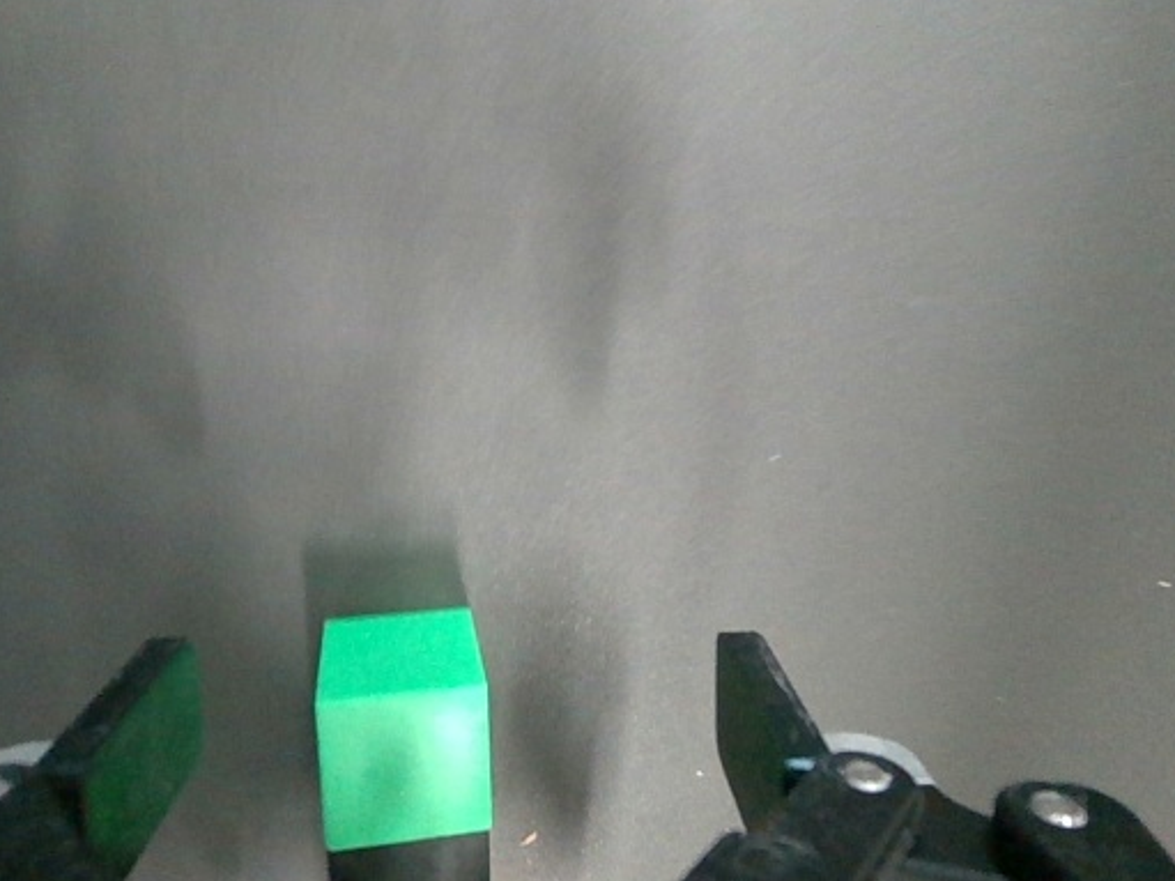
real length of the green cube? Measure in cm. ~4.8 cm
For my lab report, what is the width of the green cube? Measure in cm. ~3.4 cm
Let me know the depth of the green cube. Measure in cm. ~18.2 cm
